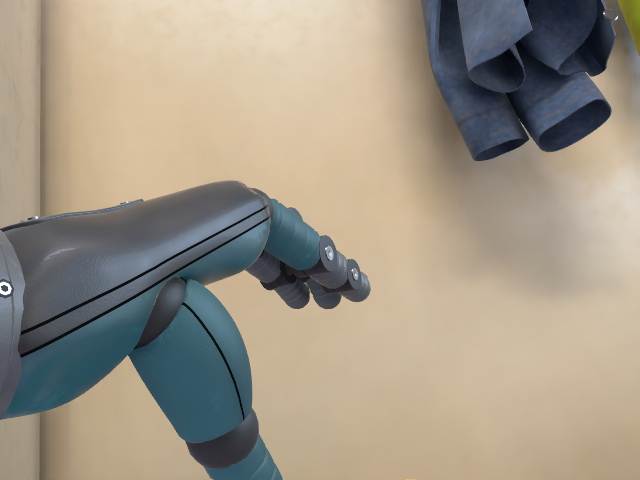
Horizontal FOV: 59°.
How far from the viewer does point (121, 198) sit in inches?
28.53

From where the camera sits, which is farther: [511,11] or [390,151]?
[390,151]

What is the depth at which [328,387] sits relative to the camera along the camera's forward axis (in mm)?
704

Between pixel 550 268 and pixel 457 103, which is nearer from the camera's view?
pixel 457 103

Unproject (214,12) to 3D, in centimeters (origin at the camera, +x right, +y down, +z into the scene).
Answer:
(-15.5, -33.4, 82.3)

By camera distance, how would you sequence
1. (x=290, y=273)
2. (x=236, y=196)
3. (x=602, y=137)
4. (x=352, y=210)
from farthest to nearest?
1. (x=602, y=137)
2. (x=352, y=210)
3. (x=290, y=273)
4. (x=236, y=196)

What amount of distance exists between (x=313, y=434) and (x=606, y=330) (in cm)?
43.9

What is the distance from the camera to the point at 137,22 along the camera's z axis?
0.798 metres

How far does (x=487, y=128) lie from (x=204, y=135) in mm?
375

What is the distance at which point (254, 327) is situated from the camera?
0.708 m

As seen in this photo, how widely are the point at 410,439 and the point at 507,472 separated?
13.3cm

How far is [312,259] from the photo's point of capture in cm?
22.6

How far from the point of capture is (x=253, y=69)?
80.9 centimetres

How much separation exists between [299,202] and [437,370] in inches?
11.35

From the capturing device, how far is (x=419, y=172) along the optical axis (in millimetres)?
809

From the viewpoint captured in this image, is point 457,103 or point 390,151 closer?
point 457,103

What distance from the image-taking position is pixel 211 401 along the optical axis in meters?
0.156

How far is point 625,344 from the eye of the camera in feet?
2.591

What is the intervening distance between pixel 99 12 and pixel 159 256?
2.523 feet

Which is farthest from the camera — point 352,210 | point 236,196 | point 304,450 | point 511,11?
point 352,210

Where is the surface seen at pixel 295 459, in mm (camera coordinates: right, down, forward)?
(-29, 264, 674)

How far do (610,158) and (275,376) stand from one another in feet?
2.012

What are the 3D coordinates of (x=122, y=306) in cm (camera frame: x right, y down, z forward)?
(-4.8, 1.6, 13.6)
